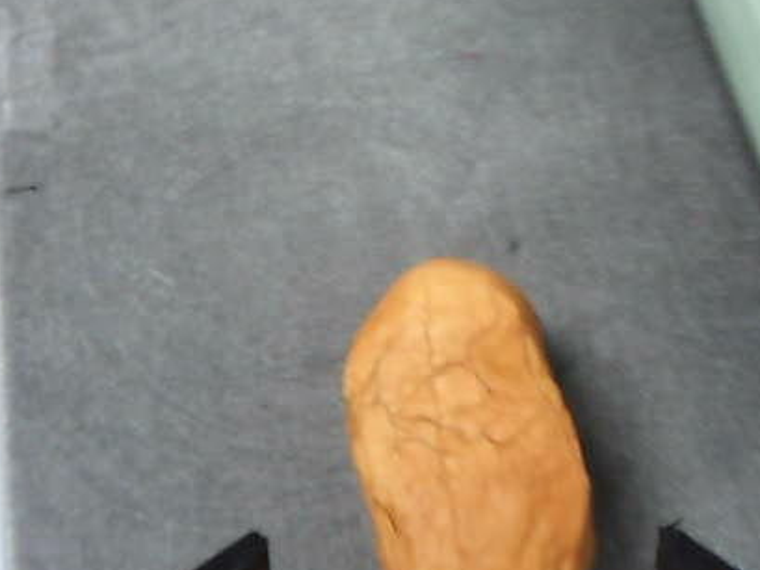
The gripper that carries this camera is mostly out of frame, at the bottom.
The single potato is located 0.052 m from the end effector's fingertips.
